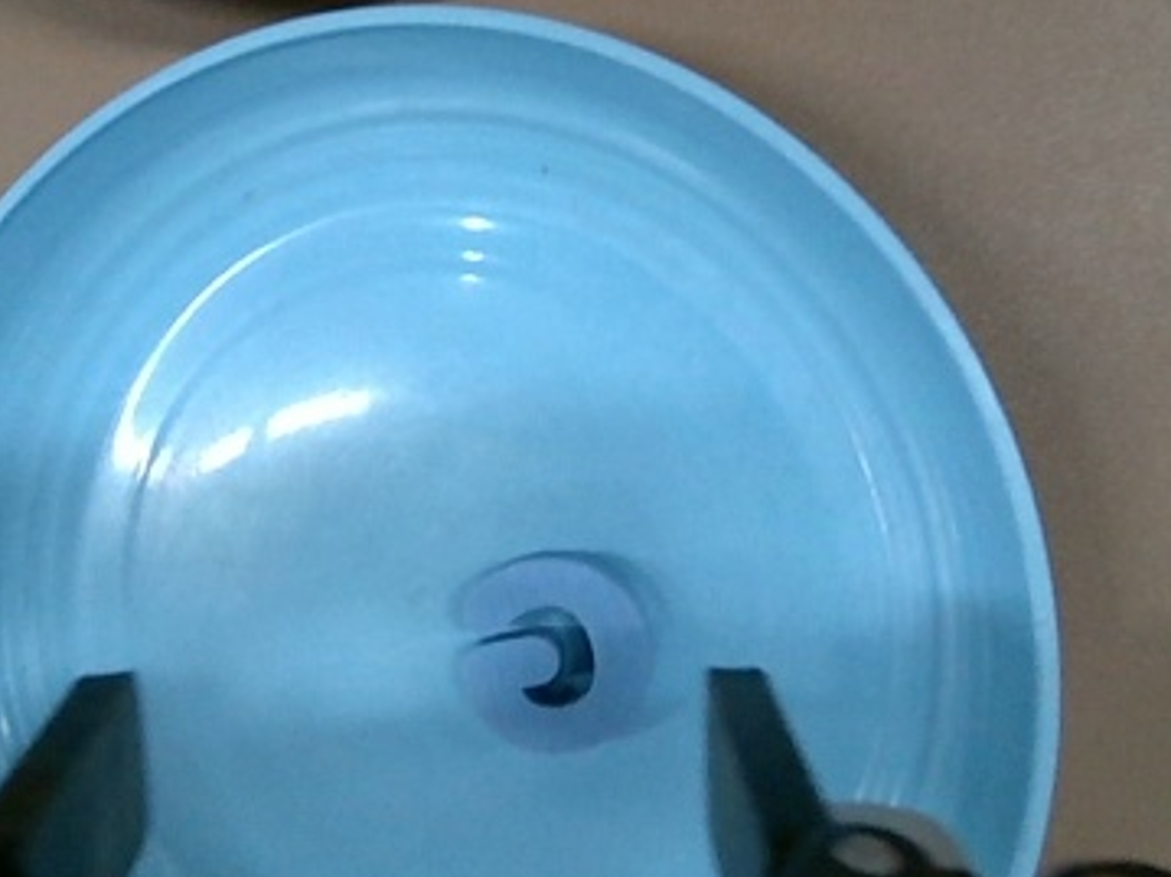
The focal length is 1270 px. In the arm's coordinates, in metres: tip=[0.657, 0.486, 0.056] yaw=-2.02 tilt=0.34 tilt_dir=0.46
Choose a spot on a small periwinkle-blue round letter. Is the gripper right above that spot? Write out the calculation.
Small periwinkle-blue round letter: at (556, 650)
Going straight down, the gripper lands at: (513, 637)
Error right in the picture ≈ 0.006 m
Error up in the picture ≈ -0.001 m
Picture right, in the arm's axes = (cos(yaw), sin(yaw)) = (cos(-2.02), sin(-2.02)) = (-0.434, -0.901)
Picture up, in the arm's axes = (-sin(yaw), cos(yaw)) = (0.901, -0.434)
Move = error right × picture right + error up × picture up = 0.006 × (-0.434, -0.901) + (-0.001) × (0.901, -0.434) = (-0.004, -0.005) m
New position = tip + move = (0.657, 0.486) + (-0.004, -0.005) = (0.653, 0.481) m
Length of the move = √((-0.004)² + (-0.005)²) = 0.006 m
Lined up (within 0.02 m)? 0.006 < 0.02, so yes
